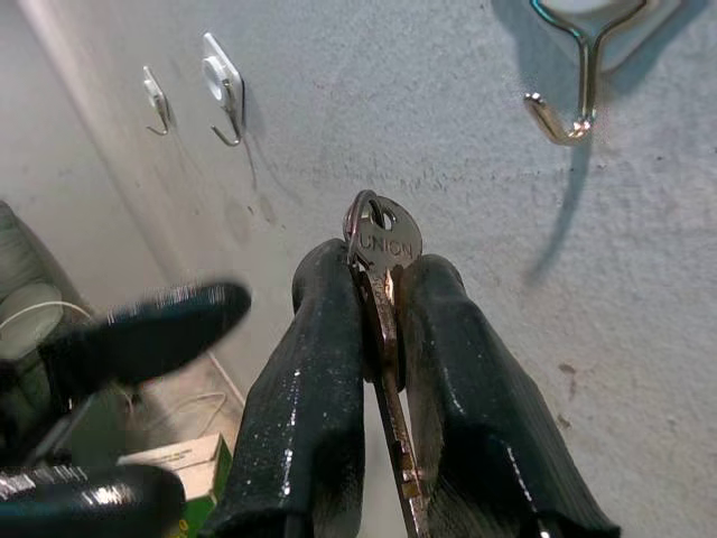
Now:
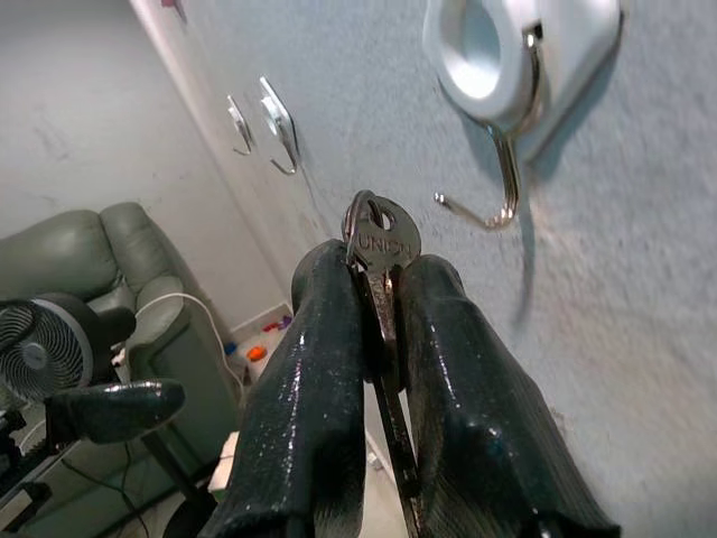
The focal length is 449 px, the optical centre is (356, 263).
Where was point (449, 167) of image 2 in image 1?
[482, 100]
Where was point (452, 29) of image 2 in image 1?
out of view
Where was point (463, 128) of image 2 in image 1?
[514, 48]
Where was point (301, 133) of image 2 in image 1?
[254, 97]
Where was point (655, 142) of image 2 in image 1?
out of view
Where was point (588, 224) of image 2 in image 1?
[674, 136]
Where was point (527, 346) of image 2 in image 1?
[545, 298]
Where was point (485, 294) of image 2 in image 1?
[499, 246]
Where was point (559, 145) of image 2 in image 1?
[657, 46]
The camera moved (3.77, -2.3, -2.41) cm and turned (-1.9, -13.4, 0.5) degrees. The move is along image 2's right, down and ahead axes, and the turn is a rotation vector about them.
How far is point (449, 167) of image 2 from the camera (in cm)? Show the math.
Match in image 1: (482, 100)
Lens distortion: small
Corrected for the turn = (482, 100) rotated by (1.9, 13.4, -0.5) degrees = (607, 63)
Shift in x = 607 - 449 = 158 px
Pixels from centre = 607 - 356 = 251 px
Depth = (focal length · move right - pixels from centre · move ahead) / shift = (449 · 3.77 - 251 · (-2.41)) / 158 = (1692.73 - (-604.91)) / 158 = 2297.64 / 158 = 14.5 cm
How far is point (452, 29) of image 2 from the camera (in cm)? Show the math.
Match in image 1: out of view, so can't triangulate
Depth ≈ 10.1 cm
